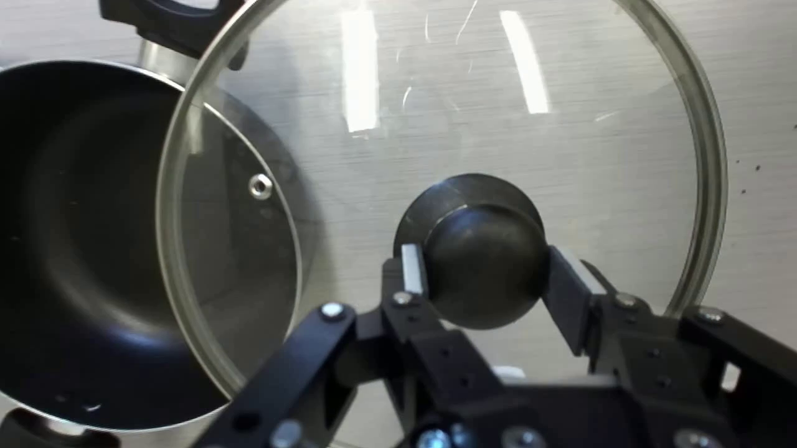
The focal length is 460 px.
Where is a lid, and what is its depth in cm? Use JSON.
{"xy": [540, 94], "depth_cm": 35.2}
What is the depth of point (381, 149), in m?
0.364
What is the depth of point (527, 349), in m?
0.411
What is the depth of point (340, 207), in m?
0.378
